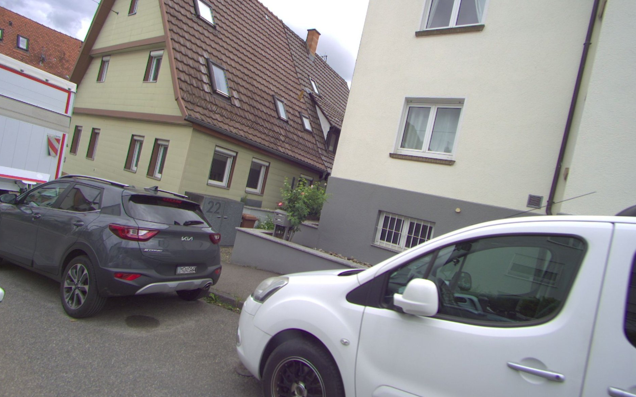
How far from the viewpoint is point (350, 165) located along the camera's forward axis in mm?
8640

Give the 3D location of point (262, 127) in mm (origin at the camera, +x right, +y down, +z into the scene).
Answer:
(-1973, -2396, 11880)

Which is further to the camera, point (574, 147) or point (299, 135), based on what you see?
point (299, 135)

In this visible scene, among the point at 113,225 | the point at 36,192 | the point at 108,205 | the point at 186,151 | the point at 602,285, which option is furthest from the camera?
the point at 186,151

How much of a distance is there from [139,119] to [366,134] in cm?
732

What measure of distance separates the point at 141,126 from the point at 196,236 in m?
8.36

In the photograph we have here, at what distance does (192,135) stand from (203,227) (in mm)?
5426

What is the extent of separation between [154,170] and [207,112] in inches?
98.4

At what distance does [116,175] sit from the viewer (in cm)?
1141

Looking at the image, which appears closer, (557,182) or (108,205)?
(108,205)

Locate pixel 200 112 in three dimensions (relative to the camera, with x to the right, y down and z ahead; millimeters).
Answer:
(-3279, -2327, 9410)

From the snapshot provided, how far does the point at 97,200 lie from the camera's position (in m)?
4.08

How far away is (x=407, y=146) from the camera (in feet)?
27.0

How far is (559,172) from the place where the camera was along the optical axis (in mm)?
6090

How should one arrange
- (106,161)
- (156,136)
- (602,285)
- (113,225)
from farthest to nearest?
(106,161), (156,136), (113,225), (602,285)

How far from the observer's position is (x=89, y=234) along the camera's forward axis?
3650 millimetres

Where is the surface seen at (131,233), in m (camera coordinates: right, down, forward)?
(-2.04, 0.37, 3.63)

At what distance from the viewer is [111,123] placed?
12202 mm

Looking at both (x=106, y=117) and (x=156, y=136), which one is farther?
(x=106, y=117)

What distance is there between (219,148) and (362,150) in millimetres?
4371

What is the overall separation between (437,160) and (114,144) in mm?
10774

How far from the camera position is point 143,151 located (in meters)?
10.6

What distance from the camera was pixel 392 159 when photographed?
8.03m
